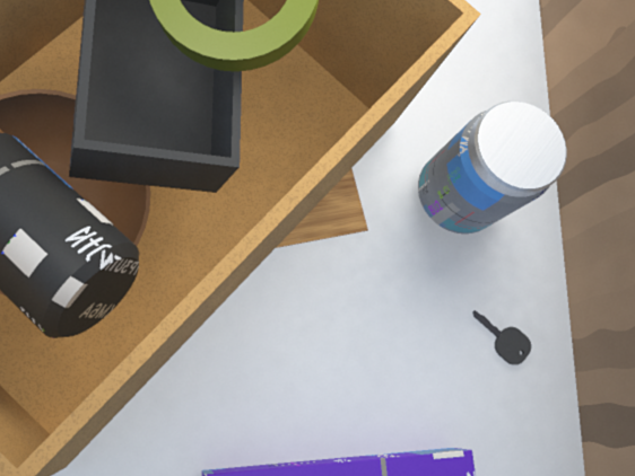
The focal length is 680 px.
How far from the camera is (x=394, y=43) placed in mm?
501

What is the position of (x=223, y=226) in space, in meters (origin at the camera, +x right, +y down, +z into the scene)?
(-0.075, -0.010, 0.537)

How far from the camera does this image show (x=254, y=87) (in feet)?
1.88

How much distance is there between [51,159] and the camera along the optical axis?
498 millimetres

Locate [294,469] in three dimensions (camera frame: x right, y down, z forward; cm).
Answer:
(-1.6, 16.0, 47.2)

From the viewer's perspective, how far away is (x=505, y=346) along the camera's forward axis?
22.19 inches

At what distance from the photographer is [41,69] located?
53.6 cm

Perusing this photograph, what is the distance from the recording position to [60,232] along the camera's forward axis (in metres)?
0.38

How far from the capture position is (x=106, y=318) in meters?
0.50

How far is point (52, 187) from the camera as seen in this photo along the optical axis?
39.6 centimetres

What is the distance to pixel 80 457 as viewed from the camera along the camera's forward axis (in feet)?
1.56
